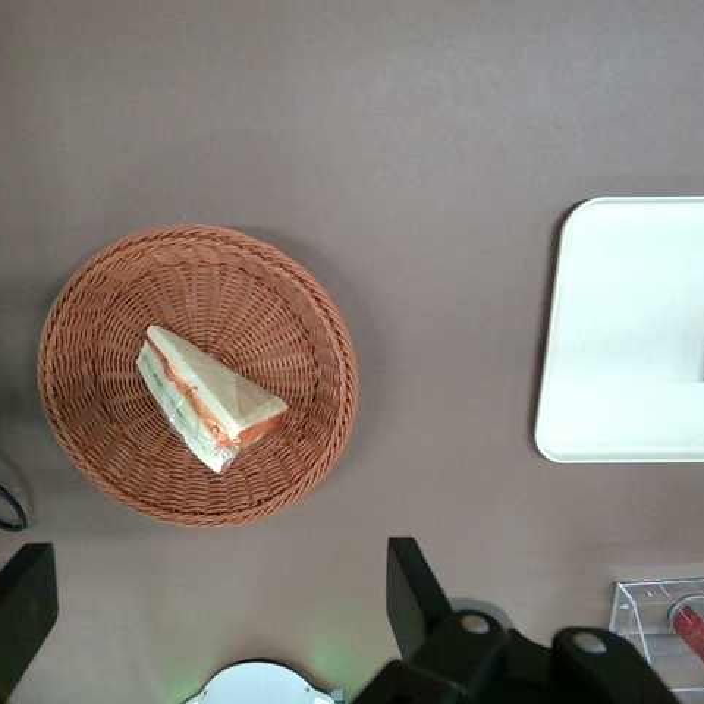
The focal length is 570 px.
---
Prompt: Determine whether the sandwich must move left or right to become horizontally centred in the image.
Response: Right.

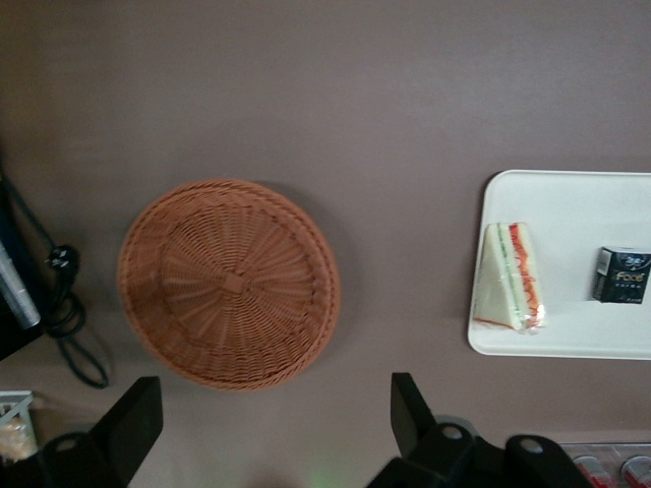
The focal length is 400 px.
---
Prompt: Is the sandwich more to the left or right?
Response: Right.

